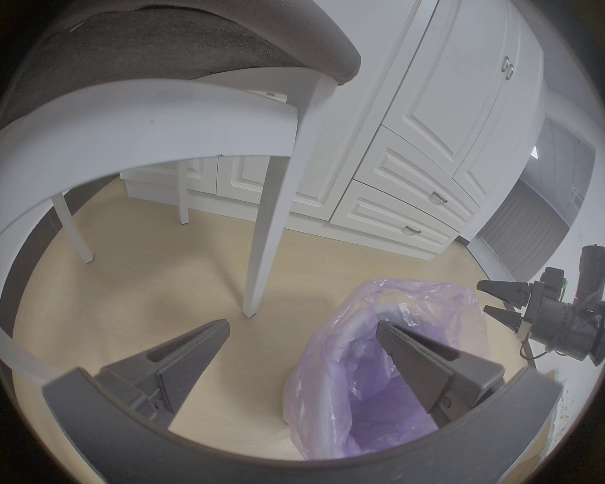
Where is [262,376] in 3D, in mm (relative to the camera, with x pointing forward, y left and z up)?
(265, 80, -269)

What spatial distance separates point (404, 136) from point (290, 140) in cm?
47.5

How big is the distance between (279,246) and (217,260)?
0.676ft

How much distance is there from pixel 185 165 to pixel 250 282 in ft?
1.182

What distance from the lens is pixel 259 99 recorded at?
7.6 centimetres

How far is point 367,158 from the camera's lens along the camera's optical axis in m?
0.432

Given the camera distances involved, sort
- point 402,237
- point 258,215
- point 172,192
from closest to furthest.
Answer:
point 258,215
point 172,192
point 402,237

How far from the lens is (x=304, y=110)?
0.102 metres

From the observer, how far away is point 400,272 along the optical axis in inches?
26.61

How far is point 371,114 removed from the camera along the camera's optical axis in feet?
1.134

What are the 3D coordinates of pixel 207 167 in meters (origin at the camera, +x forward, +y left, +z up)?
(0.414, 0.282, 0.222)

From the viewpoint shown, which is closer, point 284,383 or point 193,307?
point 284,383

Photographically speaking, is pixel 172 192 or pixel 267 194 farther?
pixel 172 192

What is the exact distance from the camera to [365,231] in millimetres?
642

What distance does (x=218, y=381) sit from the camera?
229mm

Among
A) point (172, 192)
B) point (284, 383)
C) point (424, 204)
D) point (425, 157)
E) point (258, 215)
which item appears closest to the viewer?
point (258, 215)

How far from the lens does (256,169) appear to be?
0.443 m

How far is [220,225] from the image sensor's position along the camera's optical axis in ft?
1.692

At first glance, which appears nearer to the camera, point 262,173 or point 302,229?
point 262,173

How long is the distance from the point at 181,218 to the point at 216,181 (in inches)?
6.45

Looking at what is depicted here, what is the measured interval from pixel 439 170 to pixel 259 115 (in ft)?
2.190

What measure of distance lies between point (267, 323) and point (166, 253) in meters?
0.333

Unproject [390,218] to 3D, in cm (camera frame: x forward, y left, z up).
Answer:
(60.0, -35.2, 9.5)
